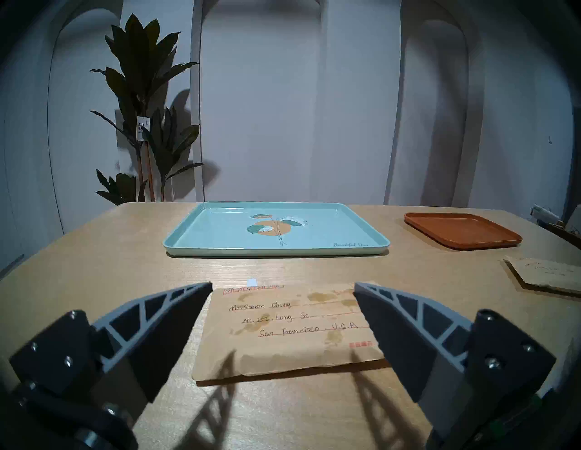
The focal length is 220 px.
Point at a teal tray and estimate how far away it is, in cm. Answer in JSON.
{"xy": [218, 228], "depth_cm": 39.5}
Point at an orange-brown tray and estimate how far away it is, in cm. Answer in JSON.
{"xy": [461, 232], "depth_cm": 42.8}
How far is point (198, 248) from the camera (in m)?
0.301
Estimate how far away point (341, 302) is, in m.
0.191
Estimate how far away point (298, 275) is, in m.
0.271
